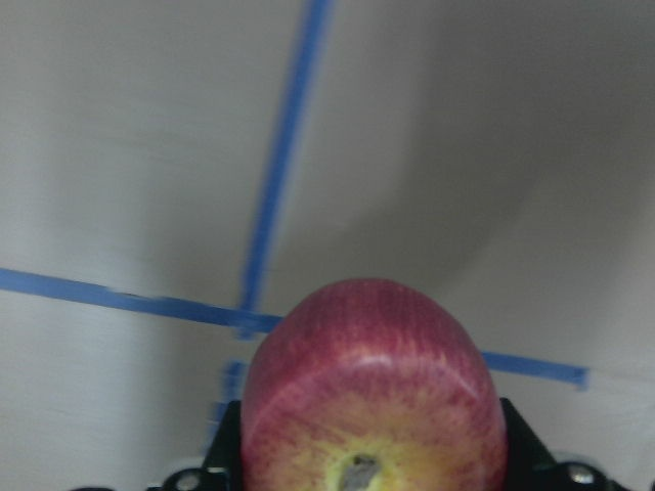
how far away is the spot at x=548, y=168 from the camera in this shot
Reply in plain English. Relative to the camera, the spot at x=548, y=168 sits at a depth of 227 millimeters.
What's the depth to the spot at x=82, y=79? Reply in plain English. The depth of the spot at x=82, y=79 is 198 millimeters.
Tell me the distance from the camera to the spot at x=335, y=101. Reply in plain English. The camera sees the spot at x=335, y=101 at a depth of 209 millimeters.
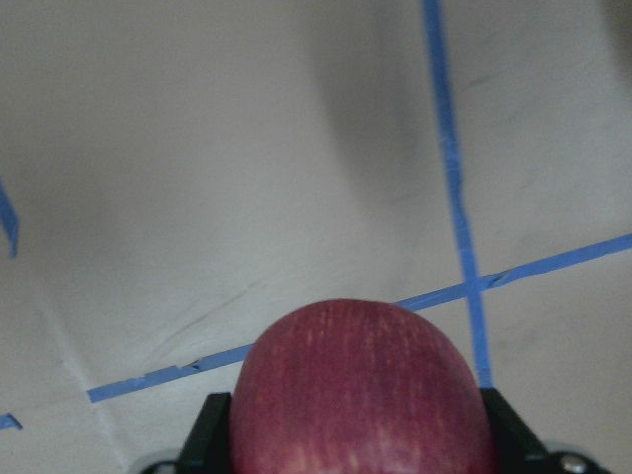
how far away is the spot at x=301, y=160 from the camera in this shot
Reply in plain English. Relative to the camera, the spot at x=301, y=160 sits at a depth of 259 millimeters.
What's the depth to the spot at x=115, y=243? Reply in plain English. The depth of the spot at x=115, y=243 is 265 millimeters.
Tell me the distance from the camera to the spot at x=189, y=56. Reply in plain English. The camera sees the spot at x=189, y=56 at a depth of 237 millimeters.
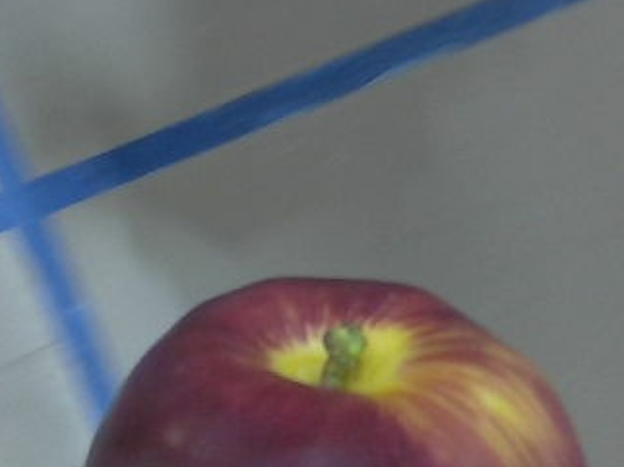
how far away is the spot at x=421, y=309 from the camera in this shot
Reply in plain English. Relative to the camera, the spot at x=421, y=309 sits at a depth of 149 millimeters.
What's the depth to the spot at x=99, y=165? Reply in plain English. The depth of the spot at x=99, y=165 is 227 millimeters.
Tell me the distance from the camera to the spot at x=105, y=361. Reply in plain English. The camera sees the spot at x=105, y=361 at a depth of 244 millimeters.
